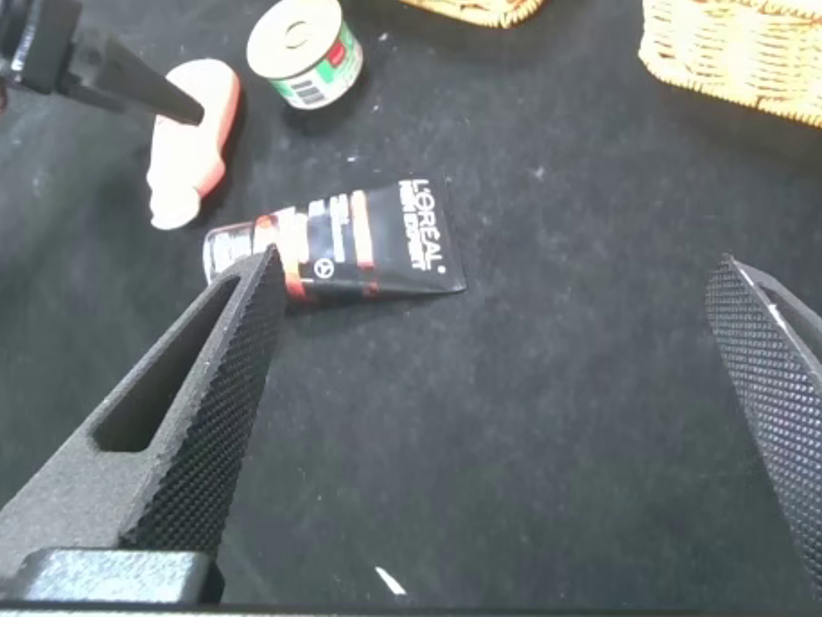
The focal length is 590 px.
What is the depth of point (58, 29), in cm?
29.3
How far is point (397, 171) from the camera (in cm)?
34.1
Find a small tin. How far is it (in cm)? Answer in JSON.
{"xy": [306, 54], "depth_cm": 35.0}
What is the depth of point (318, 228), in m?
0.30
